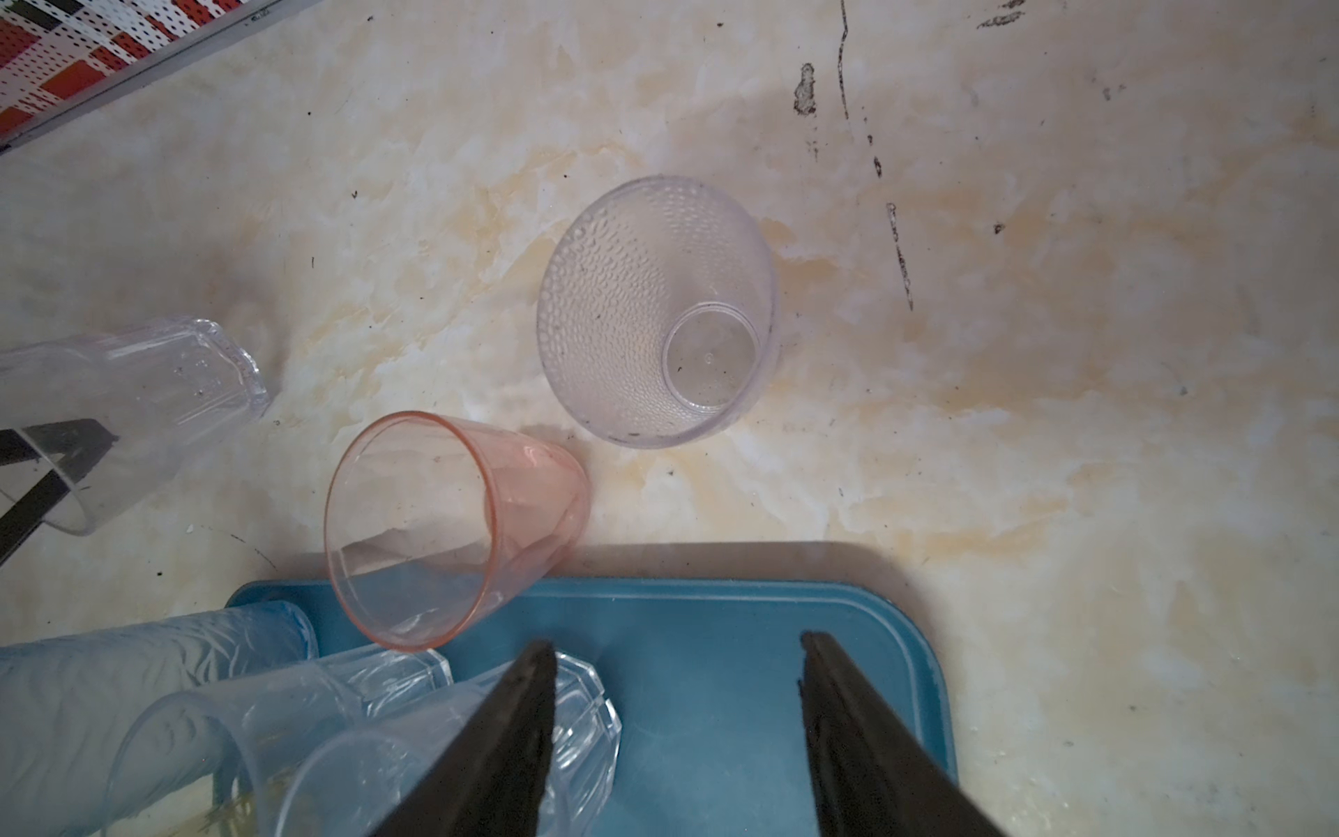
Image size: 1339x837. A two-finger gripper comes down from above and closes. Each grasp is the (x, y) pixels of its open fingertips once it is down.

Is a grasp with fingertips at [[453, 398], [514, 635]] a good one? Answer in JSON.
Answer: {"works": true}

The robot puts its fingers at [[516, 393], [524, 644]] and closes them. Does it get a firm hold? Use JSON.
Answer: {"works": true}

